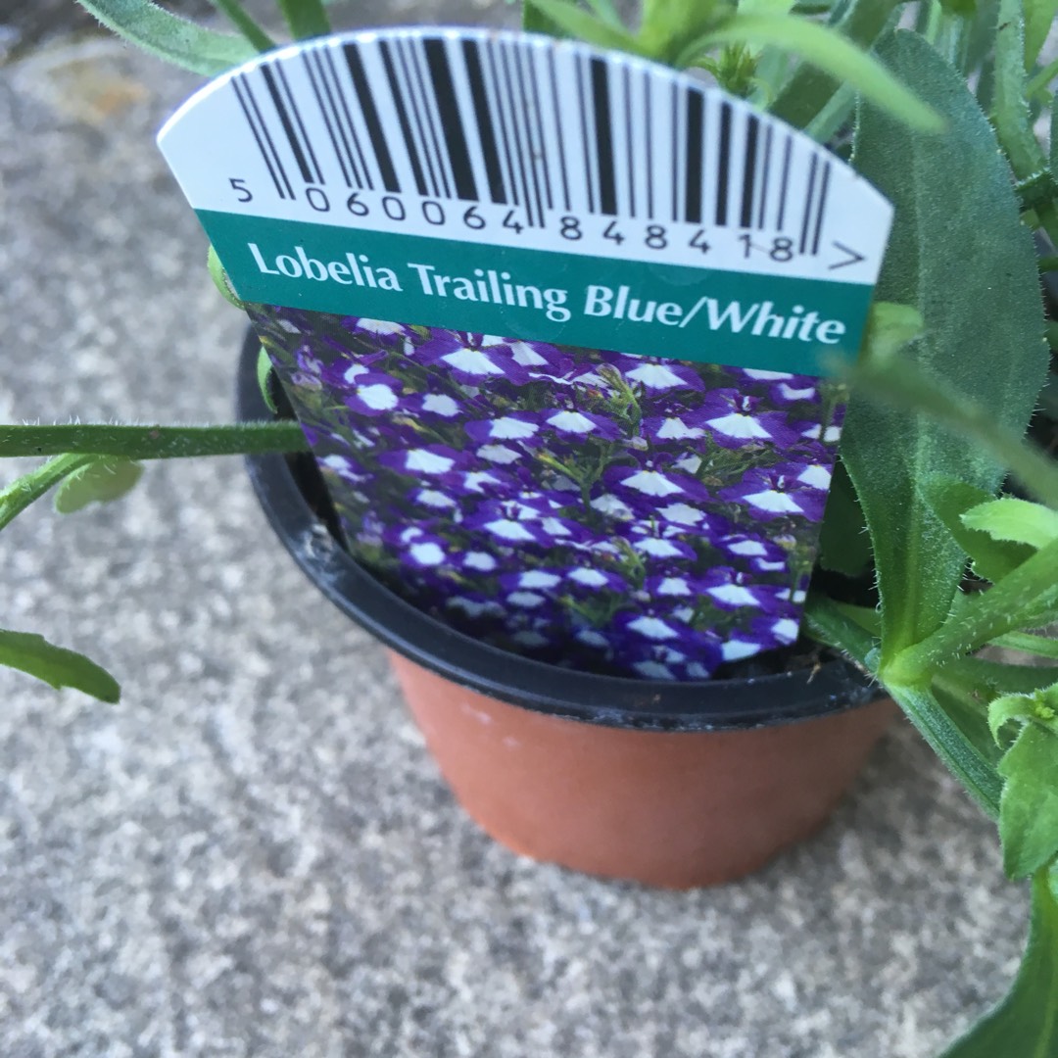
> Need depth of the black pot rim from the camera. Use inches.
Roughly 7.3 inches from the viewpoint.
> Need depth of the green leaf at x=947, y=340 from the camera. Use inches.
Roughly 6.5 inches from the viewpoint.
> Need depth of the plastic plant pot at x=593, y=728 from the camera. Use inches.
Roughly 7.8 inches from the viewpoint.
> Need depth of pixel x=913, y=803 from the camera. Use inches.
Roughly 10.3 inches from the viewpoint.
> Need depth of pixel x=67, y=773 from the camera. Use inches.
Roughly 10.5 inches from the viewpoint.
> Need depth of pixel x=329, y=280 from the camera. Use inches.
Roughly 6.1 inches from the viewpoint.
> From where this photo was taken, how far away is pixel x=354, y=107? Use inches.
Around 5.4 inches.
